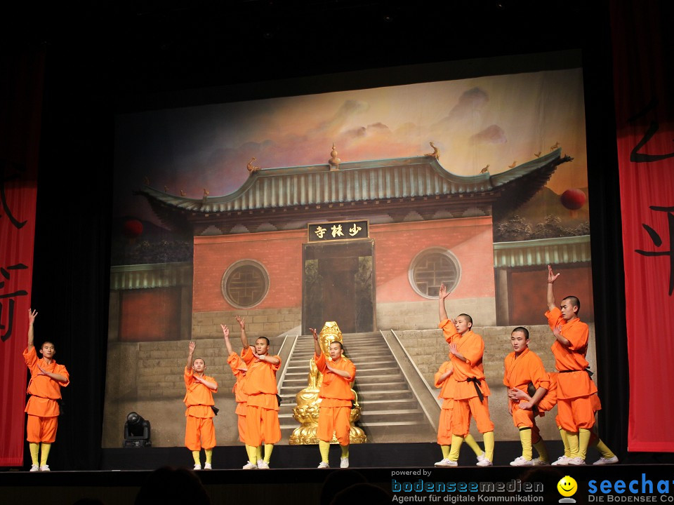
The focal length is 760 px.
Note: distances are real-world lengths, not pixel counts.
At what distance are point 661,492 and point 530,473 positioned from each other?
133cm

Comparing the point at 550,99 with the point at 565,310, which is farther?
the point at 550,99

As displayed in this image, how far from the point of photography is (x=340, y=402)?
22.4ft

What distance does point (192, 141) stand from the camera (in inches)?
344

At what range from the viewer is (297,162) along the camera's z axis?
847 centimetres

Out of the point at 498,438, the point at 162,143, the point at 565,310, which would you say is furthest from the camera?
the point at 162,143

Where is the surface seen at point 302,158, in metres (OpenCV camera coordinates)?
(-0.38, -1.05, 8.46)

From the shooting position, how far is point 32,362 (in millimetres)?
7450

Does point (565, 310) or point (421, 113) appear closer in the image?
point (565, 310)

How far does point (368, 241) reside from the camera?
8170 mm

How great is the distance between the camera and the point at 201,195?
8.65 meters

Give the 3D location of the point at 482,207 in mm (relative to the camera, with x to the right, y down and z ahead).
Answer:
(1508, -469, 7882)

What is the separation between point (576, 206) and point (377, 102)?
93.9 inches

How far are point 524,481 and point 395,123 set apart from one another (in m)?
6.27

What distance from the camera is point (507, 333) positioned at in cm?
760

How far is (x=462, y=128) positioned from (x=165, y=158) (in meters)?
3.38

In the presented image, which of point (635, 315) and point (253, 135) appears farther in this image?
point (253, 135)

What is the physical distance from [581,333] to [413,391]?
7.07 ft

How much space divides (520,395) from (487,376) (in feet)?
4.32

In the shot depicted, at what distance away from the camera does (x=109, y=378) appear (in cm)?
843

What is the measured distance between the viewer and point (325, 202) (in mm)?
8313

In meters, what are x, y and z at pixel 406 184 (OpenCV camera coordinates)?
(0.74, -0.73, 8.16)

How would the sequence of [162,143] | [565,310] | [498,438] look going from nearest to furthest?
1. [565,310]
2. [498,438]
3. [162,143]
